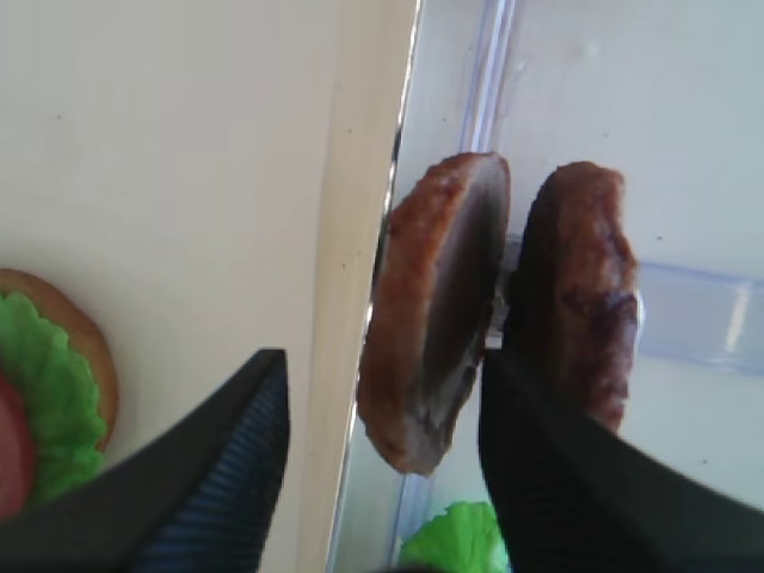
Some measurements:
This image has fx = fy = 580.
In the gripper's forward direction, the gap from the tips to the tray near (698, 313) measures 0.079 m.
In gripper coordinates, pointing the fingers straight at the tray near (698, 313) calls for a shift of 0.110 m right and 0.022 m down.
